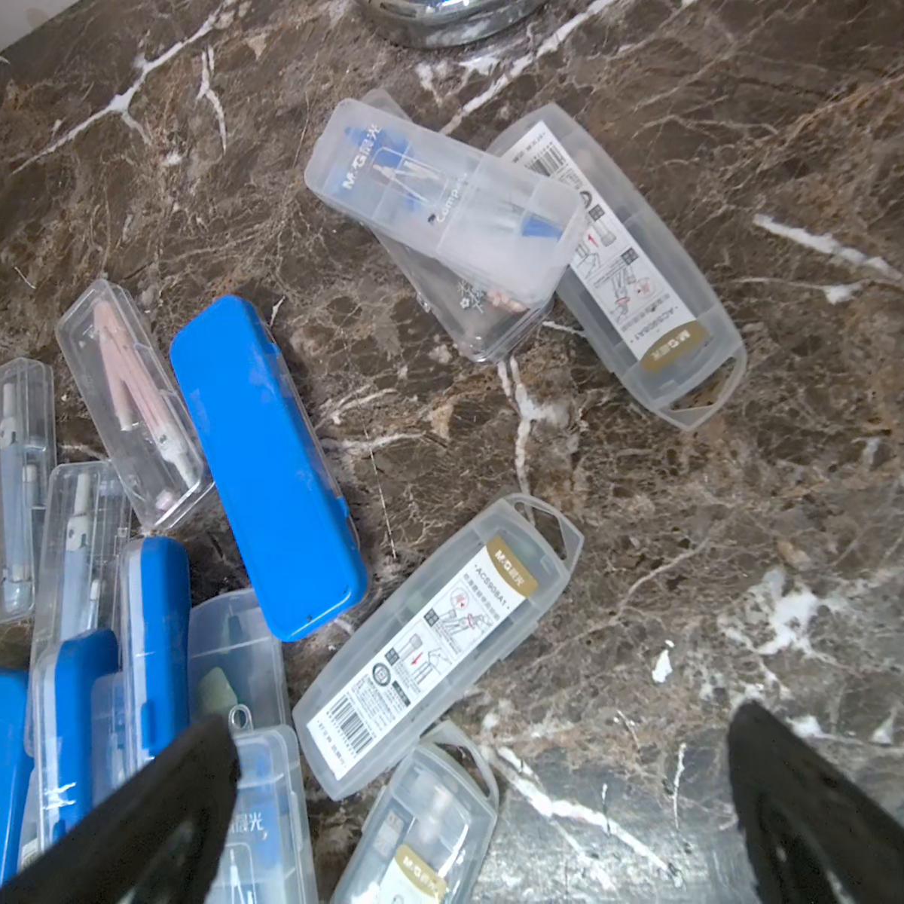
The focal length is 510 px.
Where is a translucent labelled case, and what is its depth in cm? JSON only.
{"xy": [16, 387], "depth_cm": 29.8}
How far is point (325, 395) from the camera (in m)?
0.249
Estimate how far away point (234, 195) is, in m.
0.283
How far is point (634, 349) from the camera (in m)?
0.188
